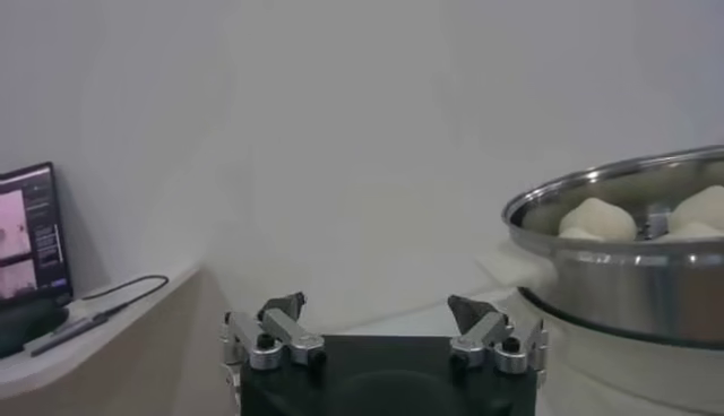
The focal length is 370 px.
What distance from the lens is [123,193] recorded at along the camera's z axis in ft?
2.265

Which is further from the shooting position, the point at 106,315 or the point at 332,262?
the point at 332,262

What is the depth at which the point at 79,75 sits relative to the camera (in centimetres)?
66.4

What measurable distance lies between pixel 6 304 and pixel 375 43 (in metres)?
0.787

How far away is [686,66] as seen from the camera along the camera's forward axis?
61.3 cm

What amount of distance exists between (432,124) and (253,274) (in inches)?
16.99

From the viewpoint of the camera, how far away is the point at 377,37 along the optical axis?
64.3 cm

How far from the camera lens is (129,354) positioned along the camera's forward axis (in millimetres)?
738

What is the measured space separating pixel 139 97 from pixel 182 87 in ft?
0.269

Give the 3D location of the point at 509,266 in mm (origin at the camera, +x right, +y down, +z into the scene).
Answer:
(130, 51, 332)

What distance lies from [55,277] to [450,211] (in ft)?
2.332

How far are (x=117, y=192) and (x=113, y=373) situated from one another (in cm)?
37.1

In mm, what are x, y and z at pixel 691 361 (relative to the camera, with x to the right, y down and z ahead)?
(219, 101, 247)

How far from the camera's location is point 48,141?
26.79 inches

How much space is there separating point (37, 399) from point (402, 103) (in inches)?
37.20

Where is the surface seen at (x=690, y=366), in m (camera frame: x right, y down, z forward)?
(0.221, 0.106, 0.249)

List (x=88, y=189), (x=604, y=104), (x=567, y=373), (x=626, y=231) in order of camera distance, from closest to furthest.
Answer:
(x=567, y=373) → (x=626, y=231) → (x=604, y=104) → (x=88, y=189)

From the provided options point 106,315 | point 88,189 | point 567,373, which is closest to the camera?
point 567,373

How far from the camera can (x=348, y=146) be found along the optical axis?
0.671 m

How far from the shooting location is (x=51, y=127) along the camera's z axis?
67.7 centimetres

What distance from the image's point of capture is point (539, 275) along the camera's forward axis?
0.308 m

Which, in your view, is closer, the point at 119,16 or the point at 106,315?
the point at 106,315

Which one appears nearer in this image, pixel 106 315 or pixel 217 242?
pixel 106 315
